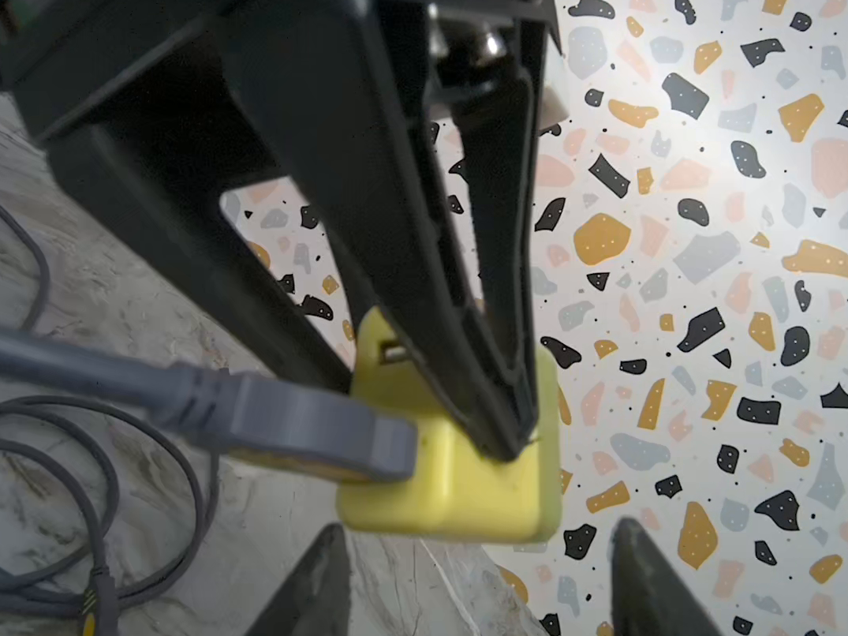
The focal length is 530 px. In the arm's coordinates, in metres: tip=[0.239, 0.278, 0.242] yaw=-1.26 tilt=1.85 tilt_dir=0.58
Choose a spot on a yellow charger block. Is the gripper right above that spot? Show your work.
Yellow charger block: pixel (457, 495)
Spot straight below the gripper: (485, 548)
Error right in the picture ~ -0.013 m
Error up in the picture ~ -0.009 m, ignoring height (the point only appears above the landing spot because of the viewpoint)
Picture right, in the arm's axes = (cos(yaw), sin(yaw)) = (cos(-1.26), sin(-1.26)) = (0.306, -0.952)
Picture up, in the arm's axes = (-sin(yaw), cos(yaw)) = (0.952, 0.306)
Move = error right * picture right + error up * picture up = -0.013 * (0.306, -0.952) + (-0.009) * (0.952, 0.306) = (-0.013, 0.010) m
Target = tip + move = (0.239, 0.278) + (-0.013, 0.010) = (0.226, 0.288) m
Length of the move = sqrt((-0.013)**2 + 0.010**2) = 0.016 m
Lined up (within 0.02 m)? 0.016 < 0.02, so yes
